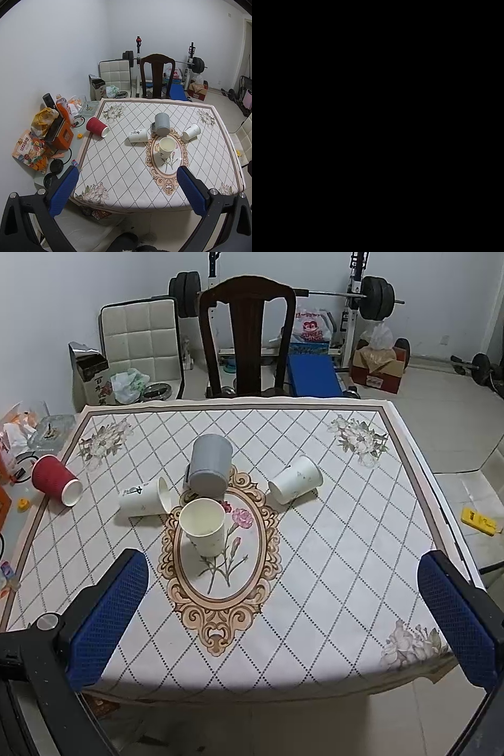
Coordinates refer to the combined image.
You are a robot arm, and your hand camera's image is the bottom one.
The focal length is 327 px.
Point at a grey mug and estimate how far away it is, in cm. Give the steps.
Location: (208, 464)
Endpoints: (190, 461), (231, 471)
Size in the image = sqrt((231 - 190)^2 + (471 - 461)^2) = 42 px
True size ≈ 8.4 cm
Distance from the camera = focal length * true size / size in the image = 327 * 8.4 / 42 = 65.4 cm
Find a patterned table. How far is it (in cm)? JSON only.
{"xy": [337, 575], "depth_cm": 53.5}
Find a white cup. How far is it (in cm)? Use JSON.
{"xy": [141, 497], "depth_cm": 56.4}
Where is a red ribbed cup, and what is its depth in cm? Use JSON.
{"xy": [55, 480], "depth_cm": 56.7}
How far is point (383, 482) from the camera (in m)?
0.698
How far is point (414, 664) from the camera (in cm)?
41.7
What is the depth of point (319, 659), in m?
0.425
